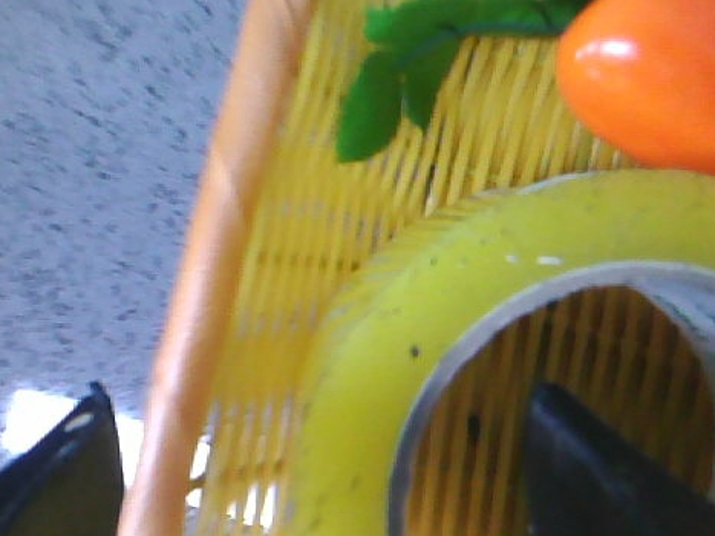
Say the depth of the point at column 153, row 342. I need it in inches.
8.4 in
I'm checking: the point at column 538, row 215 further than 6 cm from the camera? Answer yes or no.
yes
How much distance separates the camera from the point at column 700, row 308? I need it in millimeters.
135 mm
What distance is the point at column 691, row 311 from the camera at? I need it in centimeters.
14.1 cm
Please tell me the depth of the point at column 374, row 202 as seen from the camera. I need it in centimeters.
17.4 cm
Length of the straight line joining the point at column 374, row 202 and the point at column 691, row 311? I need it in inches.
2.7 in
